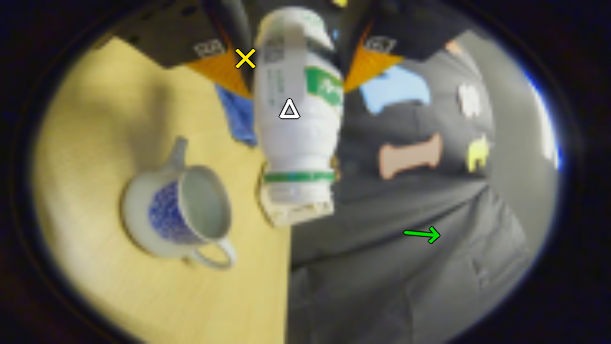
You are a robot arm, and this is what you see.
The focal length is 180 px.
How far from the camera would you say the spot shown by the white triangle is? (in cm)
8
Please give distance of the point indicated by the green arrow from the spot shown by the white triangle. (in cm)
82
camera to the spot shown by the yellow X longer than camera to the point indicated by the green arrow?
No.
